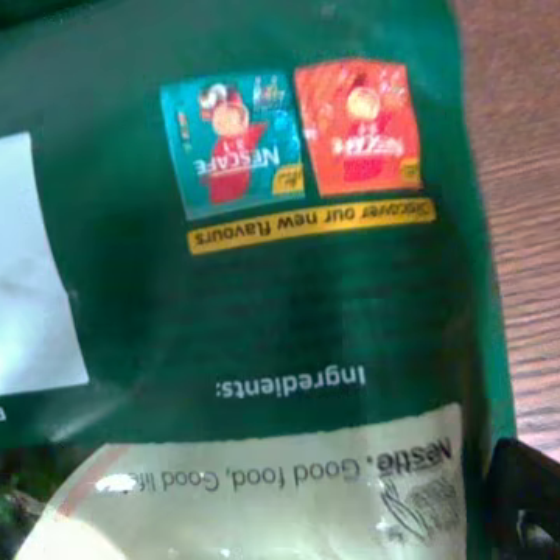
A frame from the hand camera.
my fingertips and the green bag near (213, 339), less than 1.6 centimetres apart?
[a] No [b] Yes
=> a
